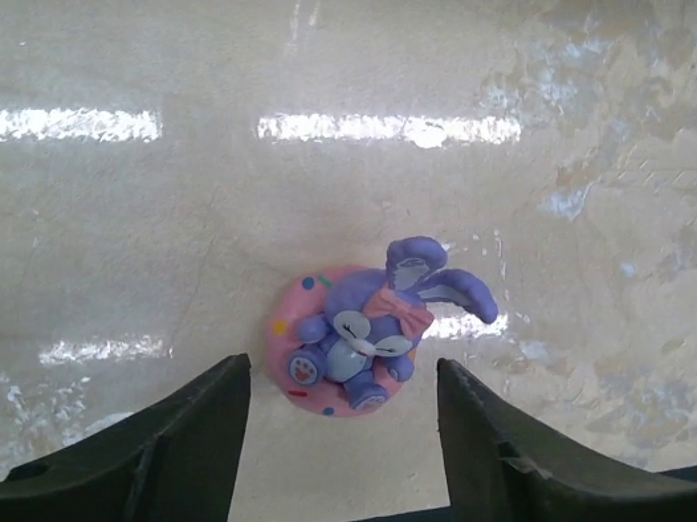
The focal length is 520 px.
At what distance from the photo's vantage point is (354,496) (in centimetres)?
22.8

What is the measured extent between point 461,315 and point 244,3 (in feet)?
0.507

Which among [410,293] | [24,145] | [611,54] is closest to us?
[410,293]

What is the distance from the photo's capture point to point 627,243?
240mm

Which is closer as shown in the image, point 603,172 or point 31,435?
point 31,435

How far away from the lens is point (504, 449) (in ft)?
0.260

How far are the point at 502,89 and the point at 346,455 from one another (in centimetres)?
17.4

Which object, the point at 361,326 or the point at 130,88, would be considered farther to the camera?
the point at 130,88

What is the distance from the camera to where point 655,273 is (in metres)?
0.245

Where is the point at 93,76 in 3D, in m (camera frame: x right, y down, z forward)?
(-0.093, -0.067, 0.194)

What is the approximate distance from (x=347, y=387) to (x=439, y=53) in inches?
5.56

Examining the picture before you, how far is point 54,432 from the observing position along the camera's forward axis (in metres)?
0.202

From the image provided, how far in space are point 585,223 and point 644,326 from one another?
63 mm

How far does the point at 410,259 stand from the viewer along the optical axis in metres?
0.144

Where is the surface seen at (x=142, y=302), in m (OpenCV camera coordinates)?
(-0.080, 0.016, 0.204)

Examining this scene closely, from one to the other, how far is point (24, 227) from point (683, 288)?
0.293 meters

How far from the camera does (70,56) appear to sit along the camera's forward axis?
192 mm

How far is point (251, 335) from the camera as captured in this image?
8.38 inches

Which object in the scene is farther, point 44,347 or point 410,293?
point 44,347

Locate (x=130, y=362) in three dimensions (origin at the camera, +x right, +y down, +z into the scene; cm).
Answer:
(-8.6, 4.0, 20.5)

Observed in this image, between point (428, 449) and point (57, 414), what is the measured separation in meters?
0.156

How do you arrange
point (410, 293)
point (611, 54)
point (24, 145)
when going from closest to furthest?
1. point (410, 293)
2. point (24, 145)
3. point (611, 54)

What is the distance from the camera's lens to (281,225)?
0.693 ft
